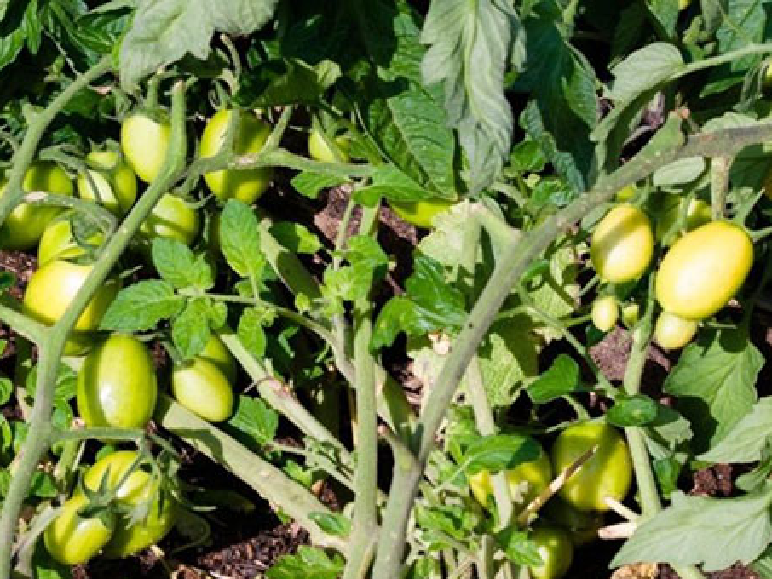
The estimated distance from the green leaf at (x=709, y=530) to the unripe tomato at (x=133, y=501) is 31.6cm.
The estimated distance from pixel (x=382, y=33) to pixel (x=510, y=331) is 21.9cm.
The estimated distance from pixel (x=406, y=21) to pixel (x=489, y=503) is 28.6cm.
